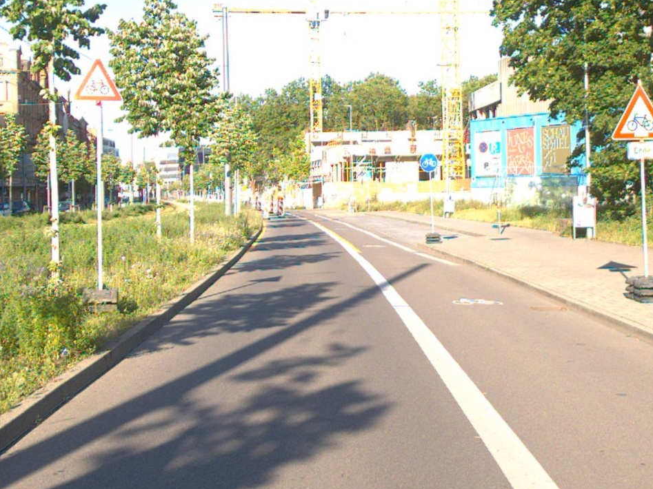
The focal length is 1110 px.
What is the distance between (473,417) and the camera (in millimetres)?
7800

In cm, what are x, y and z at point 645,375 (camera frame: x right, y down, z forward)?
(280, 110, 977)

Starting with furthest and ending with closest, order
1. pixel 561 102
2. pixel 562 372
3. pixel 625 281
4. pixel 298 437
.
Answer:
pixel 561 102, pixel 625 281, pixel 562 372, pixel 298 437

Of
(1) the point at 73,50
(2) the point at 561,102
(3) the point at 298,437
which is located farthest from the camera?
(2) the point at 561,102

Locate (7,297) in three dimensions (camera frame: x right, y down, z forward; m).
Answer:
(-2.84, 0.45, 9.99)

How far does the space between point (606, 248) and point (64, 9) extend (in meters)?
17.3

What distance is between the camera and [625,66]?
32.6 metres

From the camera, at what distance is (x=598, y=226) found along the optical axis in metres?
34.2

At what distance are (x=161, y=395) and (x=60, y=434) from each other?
5.03ft

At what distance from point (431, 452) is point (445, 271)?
17.0 metres

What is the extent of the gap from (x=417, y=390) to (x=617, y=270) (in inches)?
518

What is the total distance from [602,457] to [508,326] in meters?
6.78

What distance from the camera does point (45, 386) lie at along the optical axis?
8.36 metres

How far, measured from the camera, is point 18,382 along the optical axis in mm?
8273

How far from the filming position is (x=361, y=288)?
1920 centimetres

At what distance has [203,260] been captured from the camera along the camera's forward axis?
23277 mm

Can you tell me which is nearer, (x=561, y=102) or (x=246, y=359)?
(x=246, y=359)

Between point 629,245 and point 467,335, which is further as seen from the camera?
point 629,245

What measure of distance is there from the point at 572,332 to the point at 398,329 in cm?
206

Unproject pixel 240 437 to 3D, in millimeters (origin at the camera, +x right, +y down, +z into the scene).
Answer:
(-555, 1179, 7225)

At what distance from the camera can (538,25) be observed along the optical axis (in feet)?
135

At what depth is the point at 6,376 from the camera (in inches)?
336

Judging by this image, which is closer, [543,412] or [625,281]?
[543,412]
